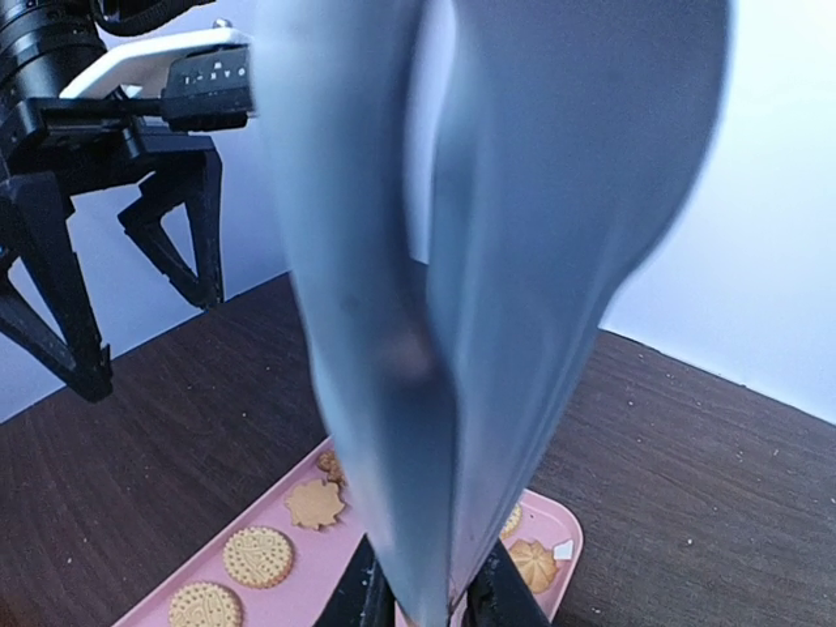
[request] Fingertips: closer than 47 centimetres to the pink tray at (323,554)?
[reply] yep
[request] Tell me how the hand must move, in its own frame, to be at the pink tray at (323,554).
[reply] left 7.2 centimetres, down 17.7 centimetres and forward 11.7 centimetres
